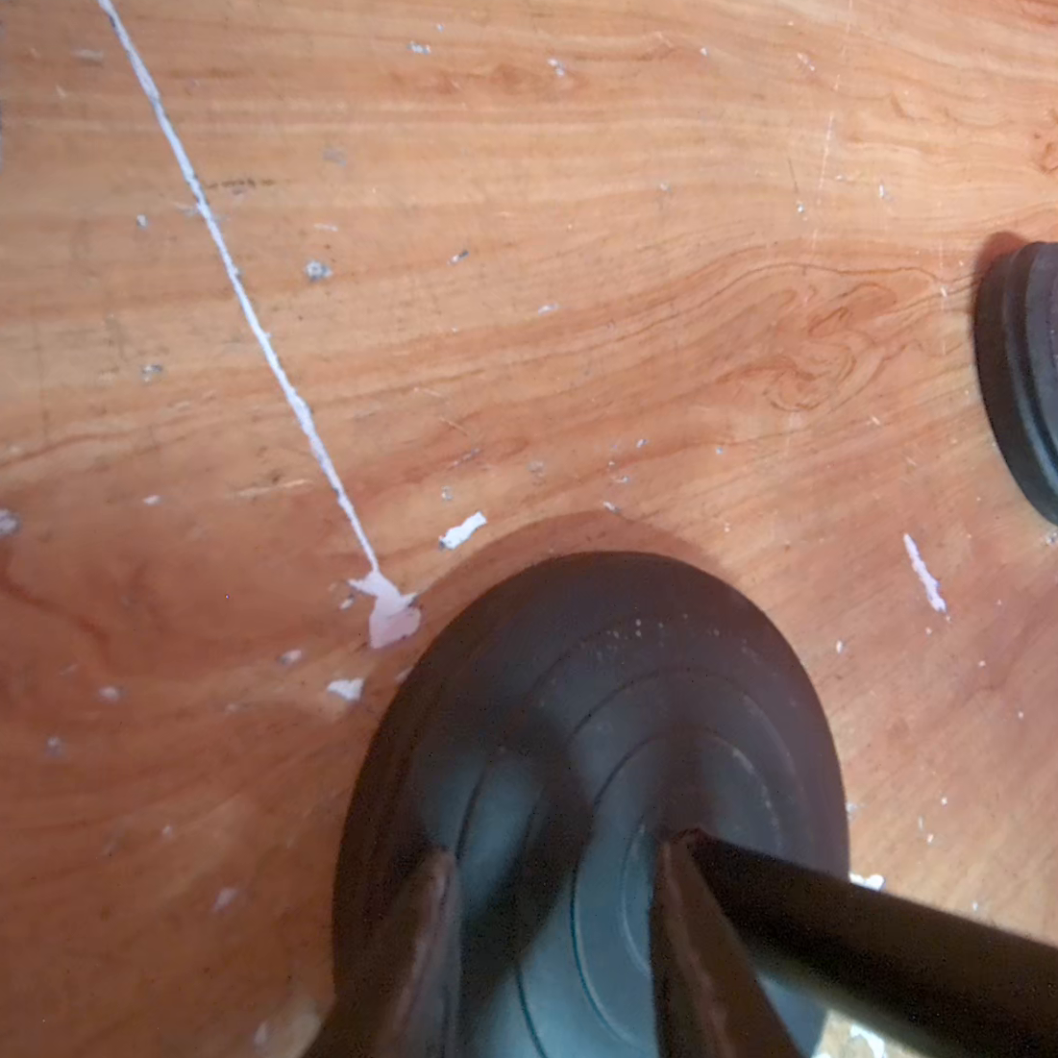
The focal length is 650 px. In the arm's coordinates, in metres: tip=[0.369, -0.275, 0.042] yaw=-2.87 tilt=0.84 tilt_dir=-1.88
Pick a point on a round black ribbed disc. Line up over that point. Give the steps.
Round black ribbed disc: pixel (592, 750)
Spot straight below the gripper: (518, 862)
Offset right in the picture ≈ 0.013 m
Offset up in the picture ≈ 0.015 m
Picture right, in the arm's axes = (cos(yaw), sin(yaw)) = (cos(-2.87), sin(-2.87)) = (-0.963, -0.268)
Picture up, in the arm's axes = (-sin(yaw), cos(yaw)) = (0.268, -0.963)
Move = offset right * picture right + offset up * picture up = 0.013 * (-0.963, -0.268) + 0.015 * (0.268, -0.963) = (-0.008, -0.018) m
Goal = tip + move = (0.369, -0.275) + (-0.008, -0.018) = (0.361, -0.293) m
Length of the move = sqrt((-0.008)^2 + (-0.018)^2) = 0.01970 m
Lined up before the move (within 0.02 m)? 0.01970 < 0.02, so yes
